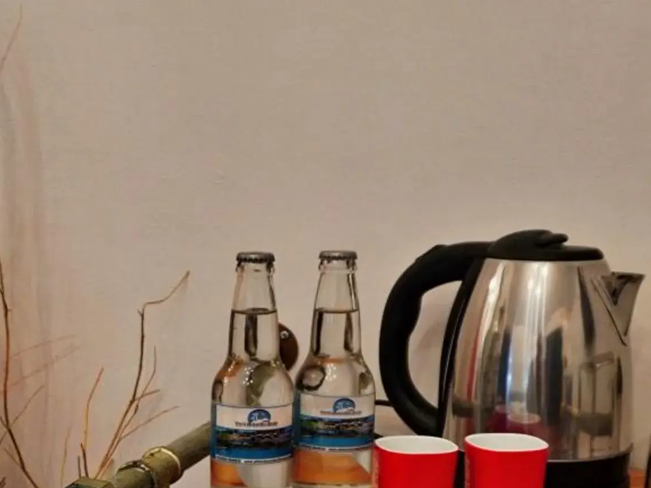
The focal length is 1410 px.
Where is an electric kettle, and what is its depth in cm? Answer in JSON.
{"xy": [524, 354], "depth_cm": 114.4}
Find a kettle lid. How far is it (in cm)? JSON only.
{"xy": [539, 248], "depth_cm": 114.9}
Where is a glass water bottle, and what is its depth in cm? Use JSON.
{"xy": [253, 409], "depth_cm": 111.4}
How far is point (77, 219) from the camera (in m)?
1.428
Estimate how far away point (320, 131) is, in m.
1.347
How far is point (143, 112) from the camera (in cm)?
138.9
